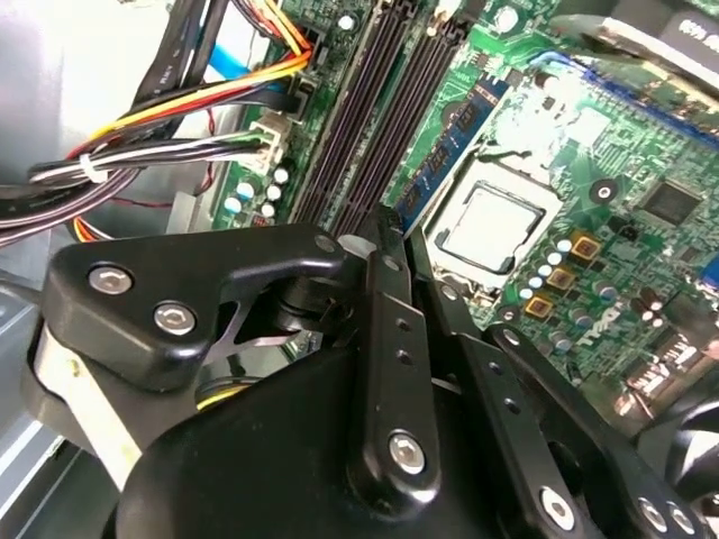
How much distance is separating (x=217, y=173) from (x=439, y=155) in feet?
0.359

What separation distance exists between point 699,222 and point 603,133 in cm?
6.6

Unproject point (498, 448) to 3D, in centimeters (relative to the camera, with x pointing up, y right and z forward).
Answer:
(-3.1, 2.4, 7.5)

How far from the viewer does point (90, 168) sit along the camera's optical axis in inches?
5.66

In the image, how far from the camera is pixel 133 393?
0.070 metres

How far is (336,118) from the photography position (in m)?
0.182

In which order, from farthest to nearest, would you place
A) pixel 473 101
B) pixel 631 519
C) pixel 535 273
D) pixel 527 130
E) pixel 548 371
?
pixel 535 273, pixel 527 130, pixel 473 101, pixel 548 371, pixel 631 519

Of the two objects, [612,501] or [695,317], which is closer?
[612,501]

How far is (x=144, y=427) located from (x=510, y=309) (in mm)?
197

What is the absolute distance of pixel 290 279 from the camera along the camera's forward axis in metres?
0.111

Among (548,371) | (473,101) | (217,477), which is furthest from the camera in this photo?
(473,101)

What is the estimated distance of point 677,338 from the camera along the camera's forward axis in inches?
8.91

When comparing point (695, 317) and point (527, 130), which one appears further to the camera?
point (695, 317)

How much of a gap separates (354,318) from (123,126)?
0.333ft

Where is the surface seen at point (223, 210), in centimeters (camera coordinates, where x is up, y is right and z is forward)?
(2.6, -6.4, 21.2)

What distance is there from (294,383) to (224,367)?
21.6cm

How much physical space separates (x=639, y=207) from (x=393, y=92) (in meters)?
0.122

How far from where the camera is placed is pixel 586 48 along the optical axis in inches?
5.87

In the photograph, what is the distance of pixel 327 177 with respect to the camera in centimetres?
19.5

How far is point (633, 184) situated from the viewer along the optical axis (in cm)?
19.4

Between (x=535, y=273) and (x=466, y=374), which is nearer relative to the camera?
(x=466, y=374)

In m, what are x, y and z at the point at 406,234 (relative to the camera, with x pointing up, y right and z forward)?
(0.011, 0.017, 0.158)

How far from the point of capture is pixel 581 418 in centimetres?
10.0
